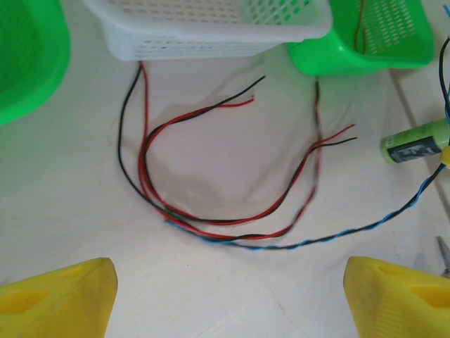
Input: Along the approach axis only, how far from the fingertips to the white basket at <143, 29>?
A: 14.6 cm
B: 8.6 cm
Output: A
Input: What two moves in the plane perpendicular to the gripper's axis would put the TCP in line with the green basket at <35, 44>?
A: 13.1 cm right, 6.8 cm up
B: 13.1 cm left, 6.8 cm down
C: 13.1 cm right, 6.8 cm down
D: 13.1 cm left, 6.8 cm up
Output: D
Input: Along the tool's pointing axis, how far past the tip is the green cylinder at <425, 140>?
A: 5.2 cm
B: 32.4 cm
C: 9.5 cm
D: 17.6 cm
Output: B
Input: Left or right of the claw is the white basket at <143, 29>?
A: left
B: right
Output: A
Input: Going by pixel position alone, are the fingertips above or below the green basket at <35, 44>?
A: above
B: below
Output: B
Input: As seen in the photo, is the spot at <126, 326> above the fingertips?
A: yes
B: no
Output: B
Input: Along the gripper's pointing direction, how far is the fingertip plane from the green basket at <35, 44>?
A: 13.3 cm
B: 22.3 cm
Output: A
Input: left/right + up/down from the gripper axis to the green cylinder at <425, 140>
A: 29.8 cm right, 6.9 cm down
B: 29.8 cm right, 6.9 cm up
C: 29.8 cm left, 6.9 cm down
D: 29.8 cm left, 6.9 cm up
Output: A
